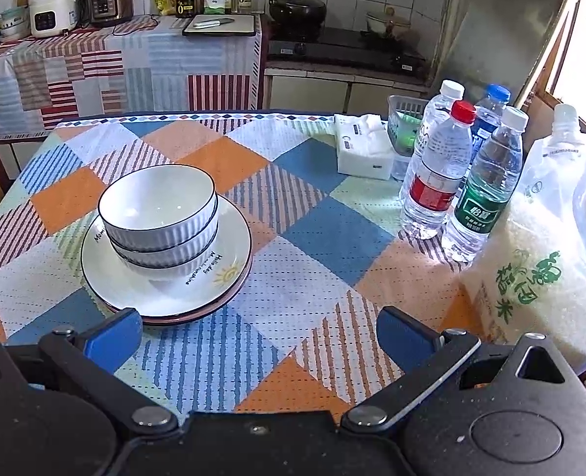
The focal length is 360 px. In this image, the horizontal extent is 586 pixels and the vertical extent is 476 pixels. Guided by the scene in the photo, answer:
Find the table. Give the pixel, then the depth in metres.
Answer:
(327,231), 0.519 metres

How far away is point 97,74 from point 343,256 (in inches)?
53.02

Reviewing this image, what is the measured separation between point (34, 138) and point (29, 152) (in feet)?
0.316

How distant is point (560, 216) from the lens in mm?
315

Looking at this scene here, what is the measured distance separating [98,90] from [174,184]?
4.227ft

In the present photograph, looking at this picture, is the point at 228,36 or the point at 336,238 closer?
the point at 336,238

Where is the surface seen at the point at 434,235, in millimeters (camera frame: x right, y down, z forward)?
(217, -3, 529)

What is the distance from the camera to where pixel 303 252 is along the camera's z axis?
1.593 feet

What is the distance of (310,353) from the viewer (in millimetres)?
383

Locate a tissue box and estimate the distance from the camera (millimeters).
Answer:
[364, 153], 589 millimeters

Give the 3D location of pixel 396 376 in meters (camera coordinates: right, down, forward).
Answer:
(0.115, 0.150, 0.369)

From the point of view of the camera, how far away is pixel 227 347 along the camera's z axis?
37.7cm

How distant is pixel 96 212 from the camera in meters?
0.499

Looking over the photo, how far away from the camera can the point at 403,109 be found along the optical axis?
60.5cm

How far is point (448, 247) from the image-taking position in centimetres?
50.5

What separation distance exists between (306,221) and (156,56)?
1135 millimetres

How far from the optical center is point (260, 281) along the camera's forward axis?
446 mm

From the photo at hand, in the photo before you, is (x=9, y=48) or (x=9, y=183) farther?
(x=9, y=48)

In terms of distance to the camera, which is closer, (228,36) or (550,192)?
(550,192)
